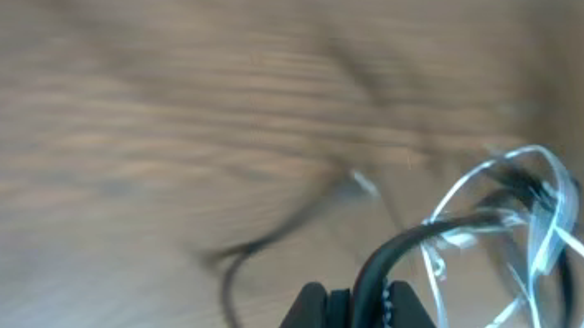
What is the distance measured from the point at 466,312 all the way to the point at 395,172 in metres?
0.146

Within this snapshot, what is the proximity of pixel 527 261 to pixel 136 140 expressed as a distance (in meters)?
0.400

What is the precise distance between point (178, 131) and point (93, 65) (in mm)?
63

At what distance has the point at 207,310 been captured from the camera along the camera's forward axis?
0.351m

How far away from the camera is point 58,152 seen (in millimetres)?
314

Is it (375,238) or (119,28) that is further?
(375,238)

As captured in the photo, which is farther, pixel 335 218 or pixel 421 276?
pixel 421 276

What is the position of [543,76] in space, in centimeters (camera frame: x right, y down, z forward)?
(29.2, -10.1, 58.5)

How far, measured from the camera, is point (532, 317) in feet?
1.721

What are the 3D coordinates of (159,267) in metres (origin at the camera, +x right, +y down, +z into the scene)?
(-0.078, 0.062, 0.338)

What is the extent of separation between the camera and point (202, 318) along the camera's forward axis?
0.349 metres

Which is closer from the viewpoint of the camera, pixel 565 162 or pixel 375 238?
pixel 375 238

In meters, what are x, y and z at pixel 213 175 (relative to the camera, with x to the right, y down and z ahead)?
(-0.050, 0.007, 0.362)

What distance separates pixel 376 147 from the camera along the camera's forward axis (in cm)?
43.9

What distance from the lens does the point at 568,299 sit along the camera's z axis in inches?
22.10

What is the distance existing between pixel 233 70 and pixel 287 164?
7.7 cm

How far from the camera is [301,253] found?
391 mm

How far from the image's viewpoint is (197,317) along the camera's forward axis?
1.141 feet

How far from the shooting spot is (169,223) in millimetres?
344

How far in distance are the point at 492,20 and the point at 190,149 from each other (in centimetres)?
36.5

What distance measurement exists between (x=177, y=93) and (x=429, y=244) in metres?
0.247

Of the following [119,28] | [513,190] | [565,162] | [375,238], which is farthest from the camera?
[565,162]

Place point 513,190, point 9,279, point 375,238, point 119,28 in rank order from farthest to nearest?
1. point 513,190
2. point 375,238
3. point 119,28
4. point 9,279
